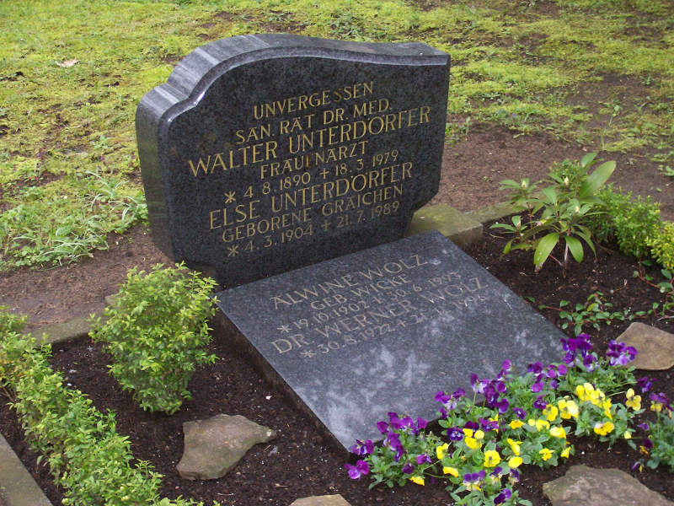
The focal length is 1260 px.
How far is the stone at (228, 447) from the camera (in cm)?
269.6
